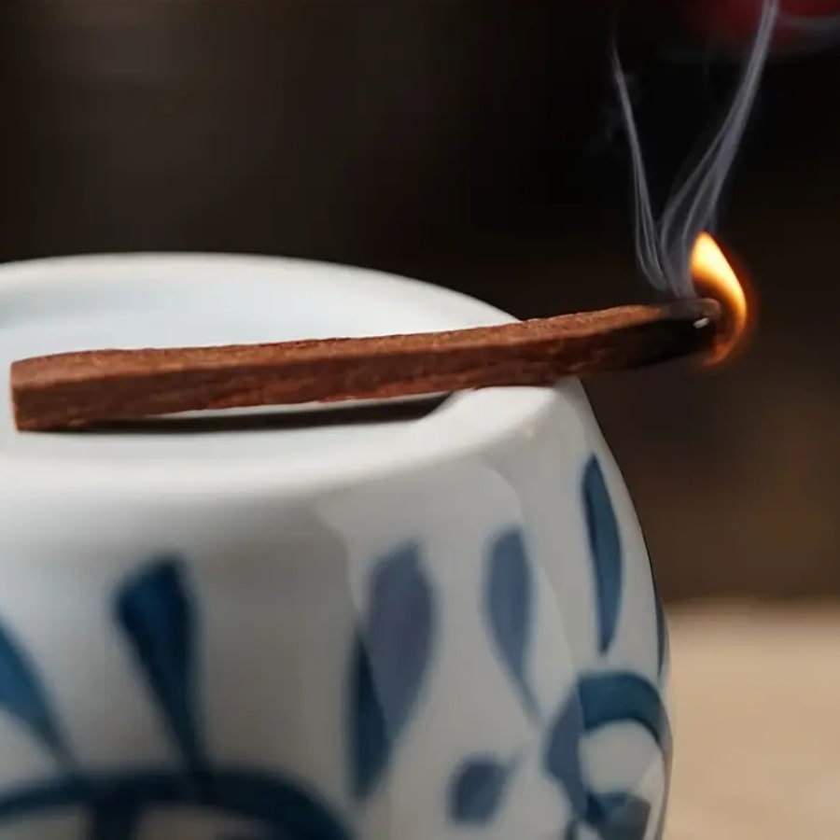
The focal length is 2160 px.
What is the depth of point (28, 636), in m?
0.140
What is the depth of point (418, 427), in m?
0.151
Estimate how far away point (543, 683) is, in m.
0.149
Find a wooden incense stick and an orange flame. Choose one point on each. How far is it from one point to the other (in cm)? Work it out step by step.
Wooden incense stick: pixel (353, 366), depth ≈ 15.5 cm
Orange flame: pixel (721, 291), depth ≈ 16.8 cm
Offset in the image plane ≈ 2.9 cm
Depth offset = 16.8 - 15.5 = 1.3 cm
Distance = sqrt(offset in the image plane^2 + depth offset^2) = sqrt(2.9^2 + 1.3^2) = 3.2 cm
